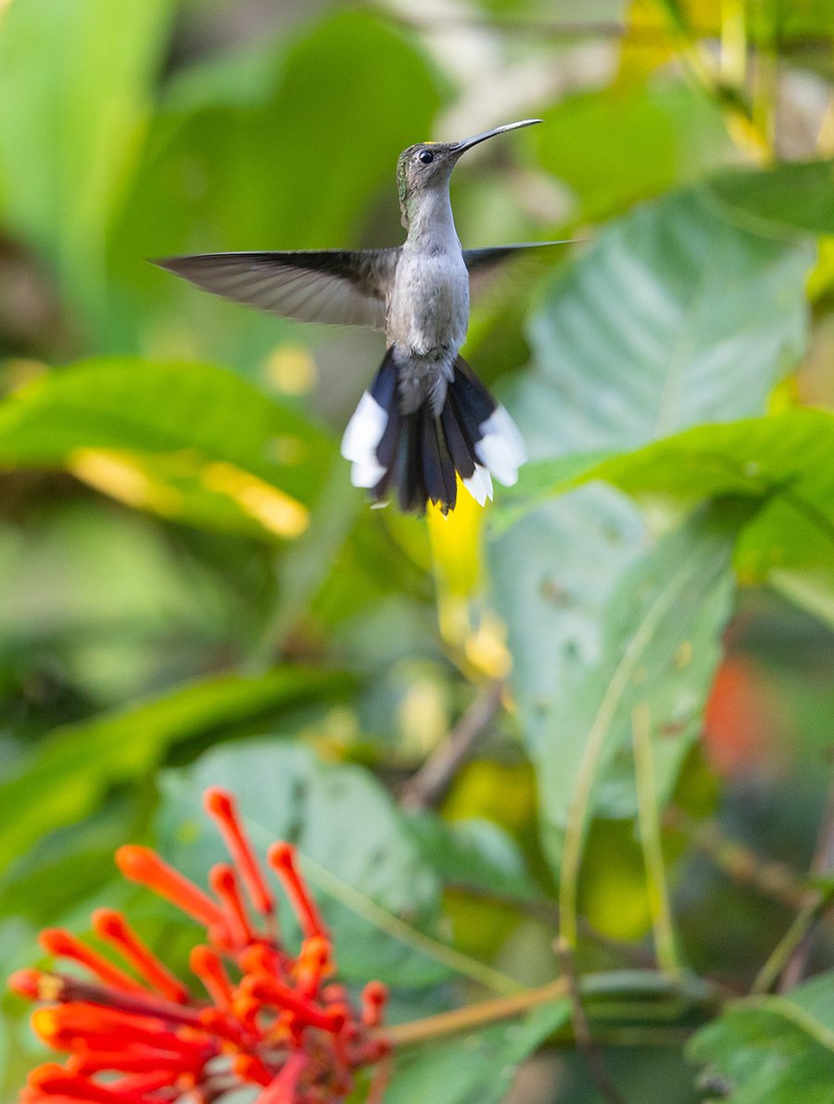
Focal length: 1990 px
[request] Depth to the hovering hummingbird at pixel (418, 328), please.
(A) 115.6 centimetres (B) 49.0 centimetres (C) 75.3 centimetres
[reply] (B) 49.0 centimetres
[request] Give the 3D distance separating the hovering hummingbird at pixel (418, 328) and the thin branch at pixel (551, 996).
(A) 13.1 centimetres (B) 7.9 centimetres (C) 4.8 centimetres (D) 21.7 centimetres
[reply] (D) 21.7 centimetres
